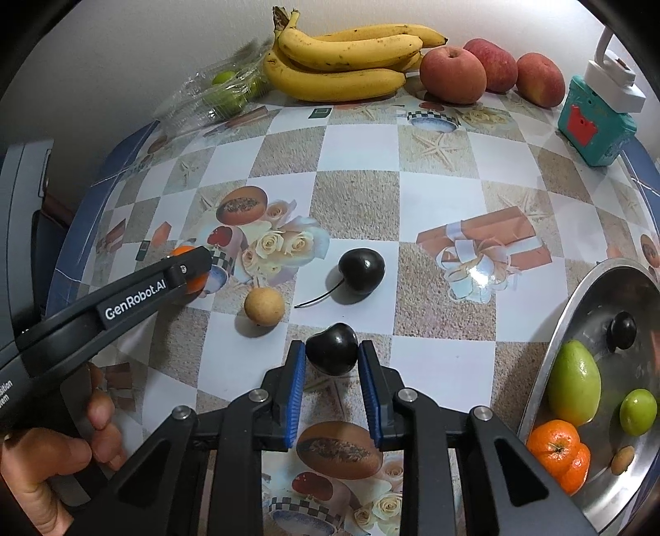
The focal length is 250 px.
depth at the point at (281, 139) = 221 mm
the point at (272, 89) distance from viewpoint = 274 mm
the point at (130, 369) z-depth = 183 mm
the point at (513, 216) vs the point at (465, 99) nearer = the point at (513, 216)
